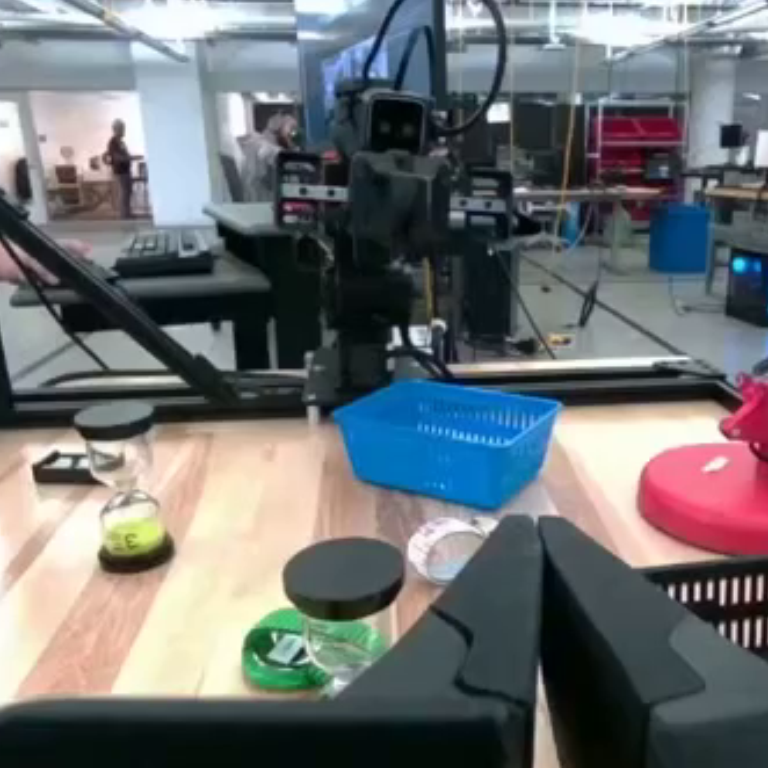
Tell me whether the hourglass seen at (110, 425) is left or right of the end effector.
Left

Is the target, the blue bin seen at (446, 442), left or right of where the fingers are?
Left

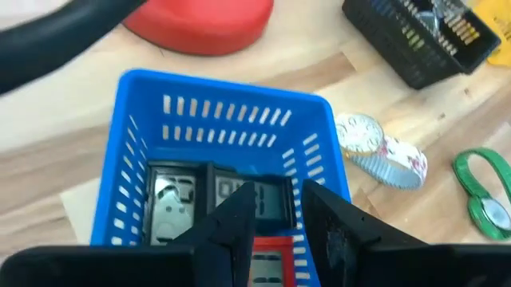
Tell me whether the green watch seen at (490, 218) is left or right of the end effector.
Right

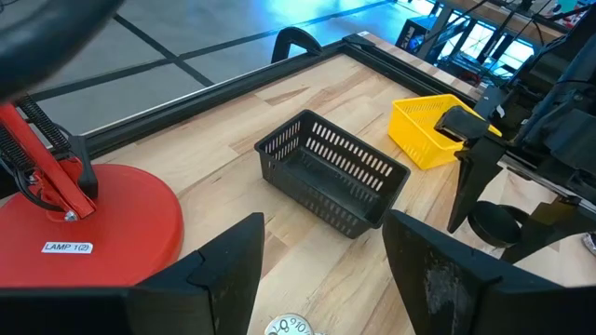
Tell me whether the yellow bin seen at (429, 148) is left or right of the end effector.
Right

